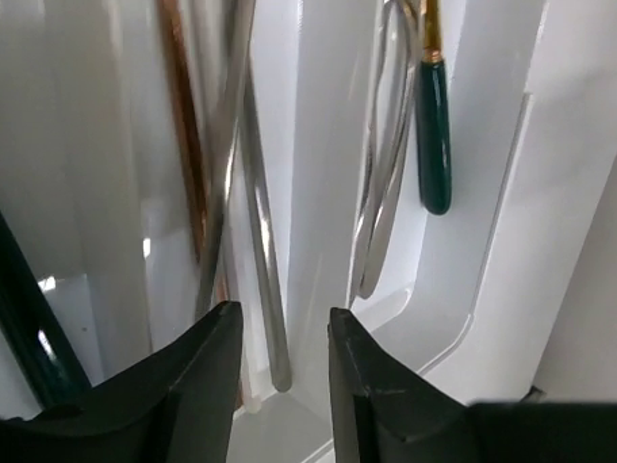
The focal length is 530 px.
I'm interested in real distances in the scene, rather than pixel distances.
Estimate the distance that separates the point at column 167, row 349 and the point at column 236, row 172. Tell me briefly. I get 8.1 centimeters.
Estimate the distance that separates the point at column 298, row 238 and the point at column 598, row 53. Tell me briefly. I get 31.3 centimeters.
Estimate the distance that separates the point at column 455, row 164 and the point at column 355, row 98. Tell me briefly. I get 11.3 centimeters.
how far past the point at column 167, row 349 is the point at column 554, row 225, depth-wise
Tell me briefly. Approximately 36.1 centimeters.
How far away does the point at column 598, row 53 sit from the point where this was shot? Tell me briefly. About 38.9 centimeters.
